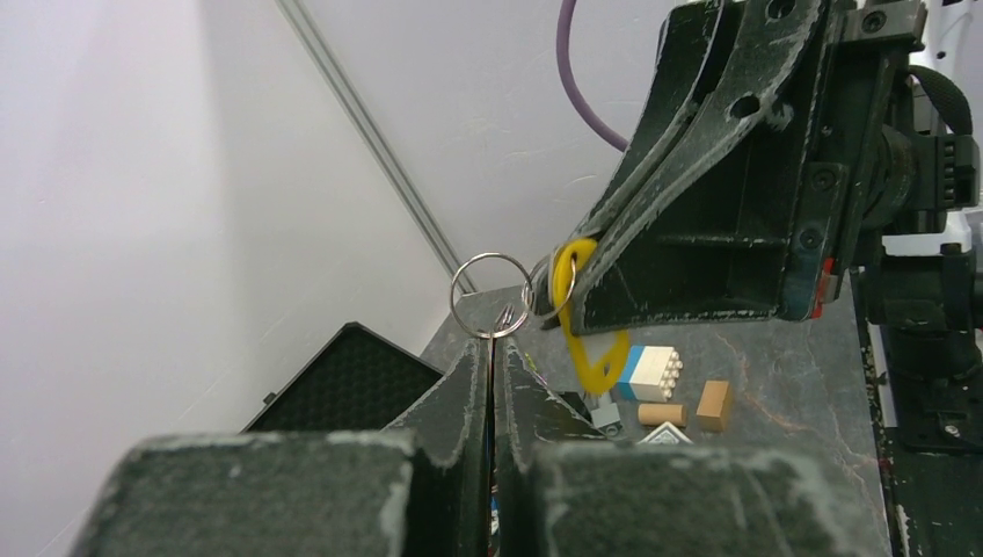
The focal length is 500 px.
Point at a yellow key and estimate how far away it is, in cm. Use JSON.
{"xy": [598, 351], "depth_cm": 14.4}
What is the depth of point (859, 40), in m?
0.14
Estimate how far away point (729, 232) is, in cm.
15.6
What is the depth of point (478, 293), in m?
1.06
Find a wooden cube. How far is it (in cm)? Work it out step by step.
Location: (718, 393)
Edge pixels: (709, 431), (719, 381)
Apparent size = √((719 − 709)² + (431 − 381)²) = 51 px
Physical size ≈ 5.8 cm
Distance from the camera = focal length × physical size / apparent size = 500 × 5.8 / 51 = 56.9 cm
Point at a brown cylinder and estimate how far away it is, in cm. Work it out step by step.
Location: (656, 414)
Edge pixels: (638, 415), (685, 415)
Apparent size = 685 − 638 = 47 px
Physical size ≈ 5.2 cm
Distance from the camera = focal length × physical size / apparent size = 500 × 5.2 / 47 = 55.3 cm
